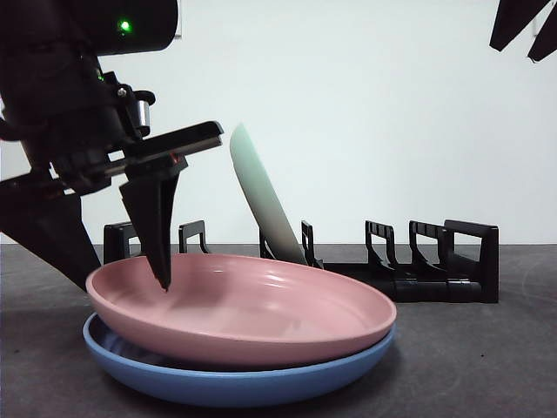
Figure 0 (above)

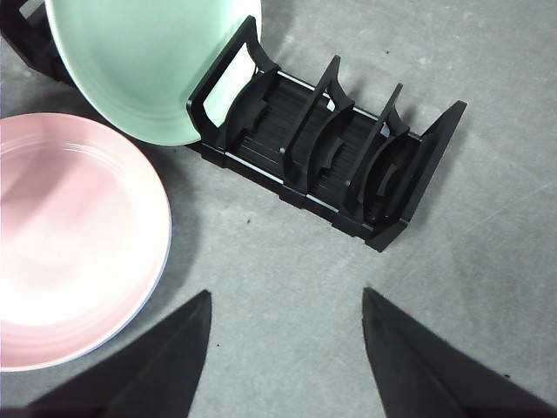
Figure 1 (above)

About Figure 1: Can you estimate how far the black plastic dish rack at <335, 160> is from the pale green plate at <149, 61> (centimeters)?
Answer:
around 17.4 cm
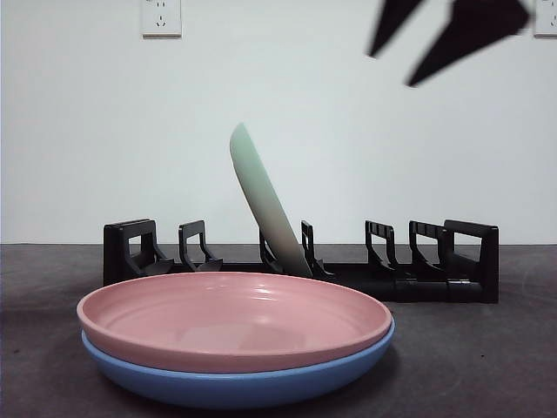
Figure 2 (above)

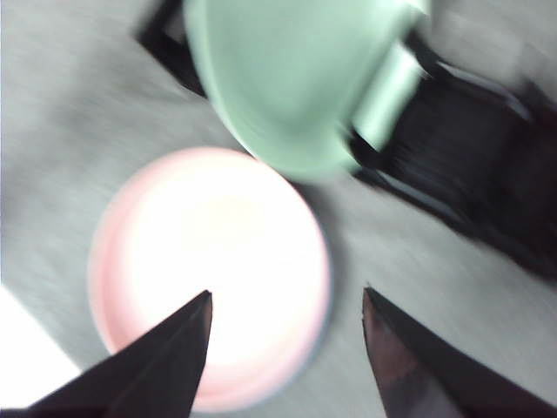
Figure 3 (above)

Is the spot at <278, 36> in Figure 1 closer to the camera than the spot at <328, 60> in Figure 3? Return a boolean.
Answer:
false
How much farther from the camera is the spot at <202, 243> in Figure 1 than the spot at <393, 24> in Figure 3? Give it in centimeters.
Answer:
7.1 cm
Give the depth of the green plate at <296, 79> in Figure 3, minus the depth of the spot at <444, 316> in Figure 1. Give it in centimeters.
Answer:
-4.5 cm
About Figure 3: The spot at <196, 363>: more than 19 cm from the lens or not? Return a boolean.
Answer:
false
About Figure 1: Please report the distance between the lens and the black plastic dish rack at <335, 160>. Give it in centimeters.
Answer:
around 33.6 cm
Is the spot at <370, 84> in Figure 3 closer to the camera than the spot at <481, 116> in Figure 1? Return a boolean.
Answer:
true
